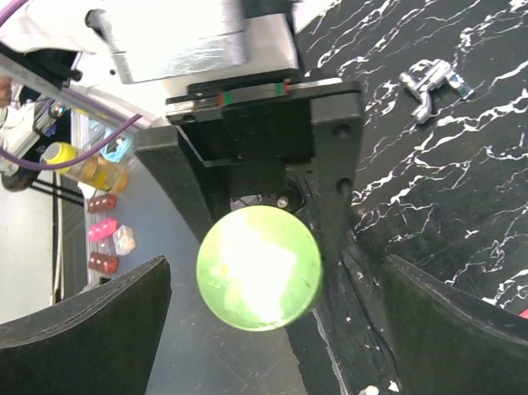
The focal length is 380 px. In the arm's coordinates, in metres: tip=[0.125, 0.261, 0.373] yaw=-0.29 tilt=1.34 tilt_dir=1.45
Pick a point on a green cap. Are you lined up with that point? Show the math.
Green cap: at (259, 264)
Spot straight below the gripper: (275, 259)
Gap right in the image ≈ -0.004 m
Gap up in the image ≈ -0.002 m
Image right, in the arm's axes = (cos(yaw), sin(yaw)) = (cos(-0.29), sin(-0.29)) = (0.958, -0.286)
Image up, in the arm's axes = (-sin(yaw), cos(yaw)) = (0.286, 0.958)
Move = gap right · image right + gap up · image up = -0.004 · (0.958, -0.286) + (-0.002) · (0.286, 0.958) = (-0.004, -0.001) m
New position = tip + move = (0.125, 0.261) + (-0.004, -0.001) = (0.121, 0.260) m
Length of the move = √((-0.004)² + (-0.001)²) = 0.004 m
Lined up (within 0.02 m)? 0.004 < 0.02, so yes
